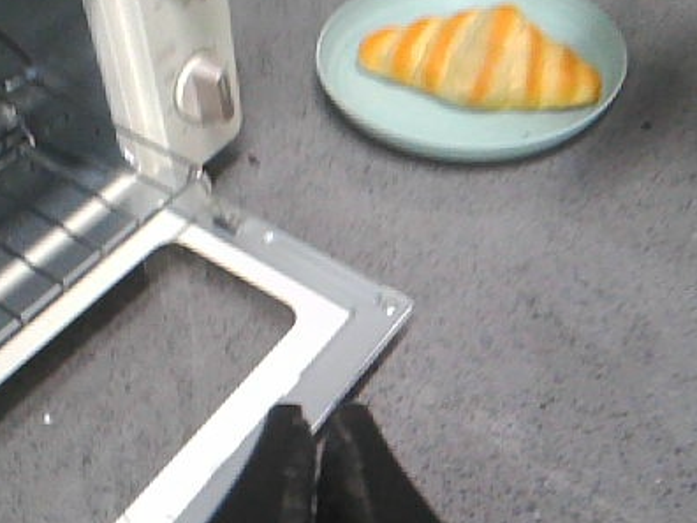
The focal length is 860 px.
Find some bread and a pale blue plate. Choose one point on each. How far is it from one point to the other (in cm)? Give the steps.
Bread: at (479, 57), depth ≈ 54.2 cm
Pale blue plate: at (405, 118), depth ≈ 55.4 cm
Gap in the image plane ≈ 5.8 cm
Depth gap = 55.4 − 54.2 = 1.2 cm
Total distance = √(gap in the image plane² + depth gap²) = √(5.8² + 1.2²) = 5.9 cm
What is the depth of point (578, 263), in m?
0.47
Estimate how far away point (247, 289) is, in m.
0.43
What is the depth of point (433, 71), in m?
0.56
